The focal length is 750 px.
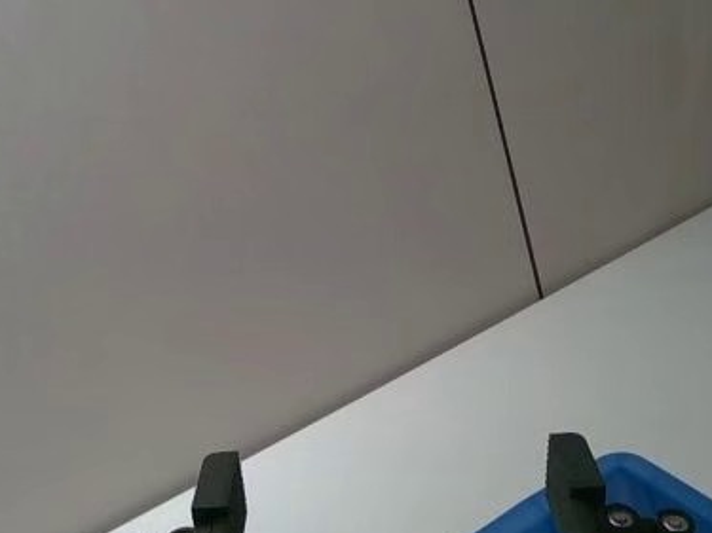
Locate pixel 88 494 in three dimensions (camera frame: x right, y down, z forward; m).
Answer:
(-0.175, 0.149, 0.499)

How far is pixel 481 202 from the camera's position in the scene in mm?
602

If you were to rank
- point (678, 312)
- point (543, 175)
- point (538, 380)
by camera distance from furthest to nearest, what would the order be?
point (543, 175) > point (678, 312) > point (538, 380)

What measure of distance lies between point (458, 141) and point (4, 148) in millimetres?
323

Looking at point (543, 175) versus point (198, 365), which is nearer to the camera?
point (198, 365)

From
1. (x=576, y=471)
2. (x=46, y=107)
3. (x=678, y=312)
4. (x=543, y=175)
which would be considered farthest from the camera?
(x=543, y=175)

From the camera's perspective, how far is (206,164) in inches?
19.46

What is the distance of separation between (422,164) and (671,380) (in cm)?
23.1

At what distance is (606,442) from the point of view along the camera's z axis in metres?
0.459

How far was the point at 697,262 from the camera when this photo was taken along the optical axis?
24.94 inches

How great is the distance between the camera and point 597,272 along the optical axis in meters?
0.662

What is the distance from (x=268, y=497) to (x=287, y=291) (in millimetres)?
140

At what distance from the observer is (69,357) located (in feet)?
1.563

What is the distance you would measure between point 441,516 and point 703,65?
19.56 inches

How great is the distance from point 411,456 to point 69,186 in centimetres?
27.6

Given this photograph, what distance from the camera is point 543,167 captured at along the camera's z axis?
2.052ft

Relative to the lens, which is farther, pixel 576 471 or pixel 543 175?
pixel 543 175

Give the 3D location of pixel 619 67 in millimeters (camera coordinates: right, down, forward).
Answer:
(230, -174, 641)

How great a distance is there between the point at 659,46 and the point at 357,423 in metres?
0.426

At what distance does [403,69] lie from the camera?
0.547 metres

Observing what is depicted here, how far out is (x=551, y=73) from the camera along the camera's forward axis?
0.609 metres

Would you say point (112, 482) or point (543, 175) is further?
point (543, 175)

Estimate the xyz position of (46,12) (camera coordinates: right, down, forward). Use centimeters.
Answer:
(-18.4, -15.1, 43.4)
